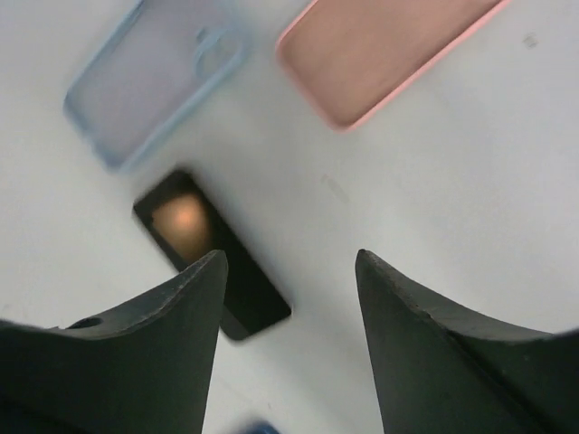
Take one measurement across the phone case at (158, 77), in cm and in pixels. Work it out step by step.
Actual size ≈ 8.7 cm
Opposite edges: (115, 32), (191, 110)
Apparent size = √((191 - 115)² + (110 - 32)²) = 109 px
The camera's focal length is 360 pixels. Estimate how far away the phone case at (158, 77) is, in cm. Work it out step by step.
Depth = focal length × actual size / apparent size = 360 × 8.7 / 109 = 28.7 cm
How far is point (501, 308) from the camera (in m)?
0.249
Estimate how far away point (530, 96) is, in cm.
21.3
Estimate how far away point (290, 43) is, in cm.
23.9
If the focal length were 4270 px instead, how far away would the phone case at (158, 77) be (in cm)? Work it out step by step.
Depth = focal length × actual size / apparent size = 4270 × 8.7 / 109 = 340.8 cm
